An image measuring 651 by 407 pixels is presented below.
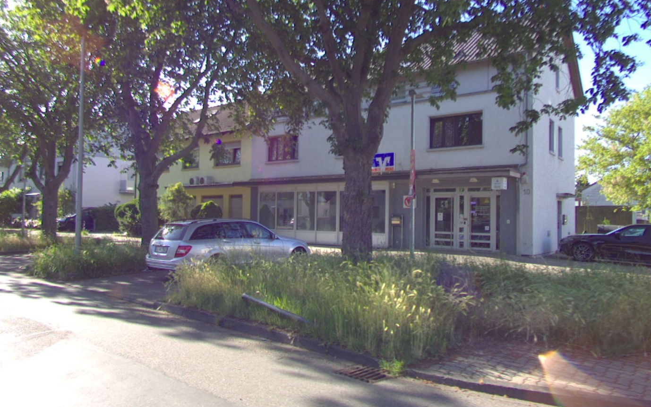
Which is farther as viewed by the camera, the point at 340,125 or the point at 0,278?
the point at 0,278

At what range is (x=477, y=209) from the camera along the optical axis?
732 inches

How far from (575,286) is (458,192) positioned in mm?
12260

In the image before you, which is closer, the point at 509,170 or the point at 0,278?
the point at 0,278

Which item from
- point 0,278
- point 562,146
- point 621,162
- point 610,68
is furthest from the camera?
point 621,162

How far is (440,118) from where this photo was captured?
770 inches

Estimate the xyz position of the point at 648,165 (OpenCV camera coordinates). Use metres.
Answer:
(23.33, -2.72, 35.20)

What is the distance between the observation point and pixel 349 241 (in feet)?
29.3

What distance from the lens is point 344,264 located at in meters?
8.65

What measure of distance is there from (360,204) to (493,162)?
10.8 metres

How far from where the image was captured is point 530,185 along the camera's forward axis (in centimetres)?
1723

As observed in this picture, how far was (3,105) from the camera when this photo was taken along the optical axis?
18.1 meters

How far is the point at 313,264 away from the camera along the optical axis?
7.48 metres

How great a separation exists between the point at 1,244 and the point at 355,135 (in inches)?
603

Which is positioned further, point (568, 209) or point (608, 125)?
point (608, 125)

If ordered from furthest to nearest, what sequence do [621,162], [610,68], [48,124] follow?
[621,162] > [48,124] > [610,68]

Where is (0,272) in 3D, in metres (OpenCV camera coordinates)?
(-8.55, 1.76, 12.06)

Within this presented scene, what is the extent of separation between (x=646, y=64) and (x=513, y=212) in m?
9.93

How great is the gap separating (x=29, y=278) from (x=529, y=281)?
11.0 m

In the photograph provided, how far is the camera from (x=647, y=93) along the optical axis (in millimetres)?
34680

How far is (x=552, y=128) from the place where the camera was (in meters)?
20.4

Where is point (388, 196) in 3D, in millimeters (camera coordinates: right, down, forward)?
(3509, -392, 26396)

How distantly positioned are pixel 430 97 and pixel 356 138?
291cm
